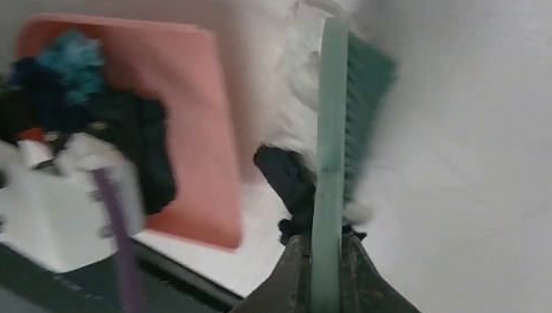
Of the point at 0,306 and the point at 119,17, the more distant from the viewpoint is the point at 0,306.
The point at 35,292 is at a depth of 46.0 centimetres.
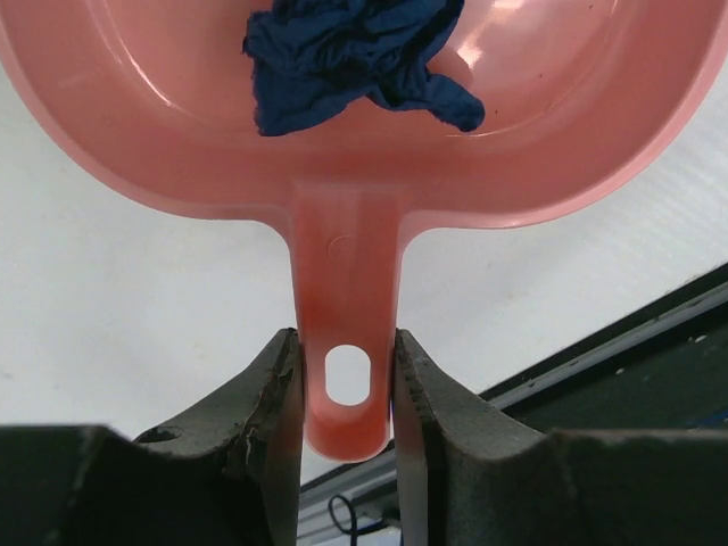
Of the point at 646,327 and the point at 698,204, the more distant from the viewpoint is the point at 646,327.
The point at 587,31 is at a depth of 11.0 centimetres.
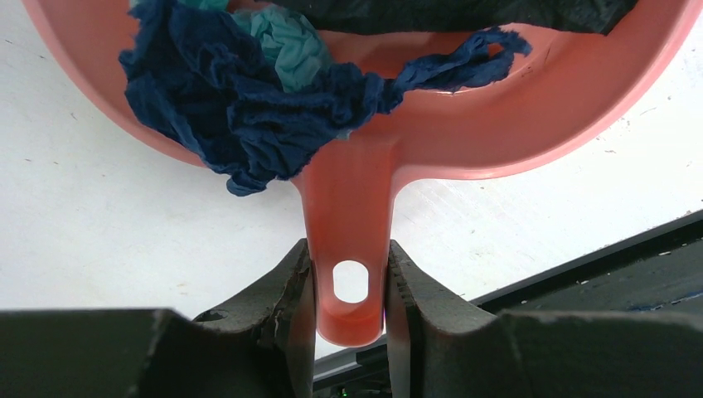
Of the point at 73,164 and the point at 215,35, the more distant from the viewpoint is the point at 73,164.
The point at 577,277 is at a depth of 23.2 centimetres.
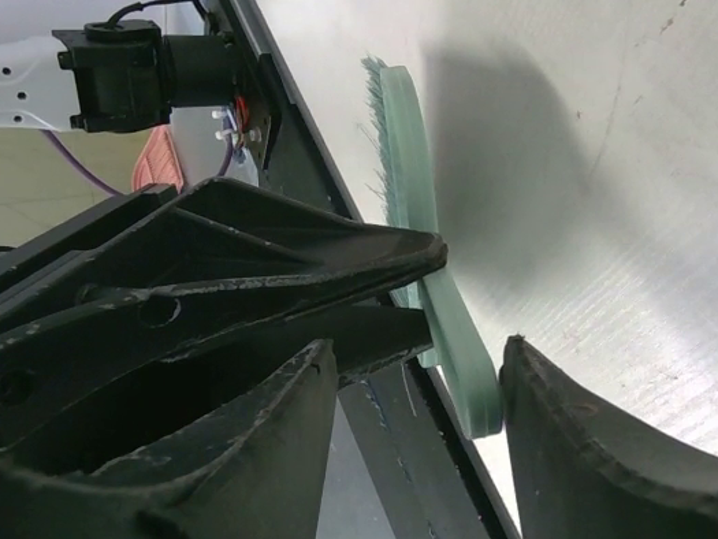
Of the point at 211,457 and the point at 523,315, the more distant from the viewpoint is the point at 523,315.
The point at 80,439 is at a depth of 15.8 centimetres.
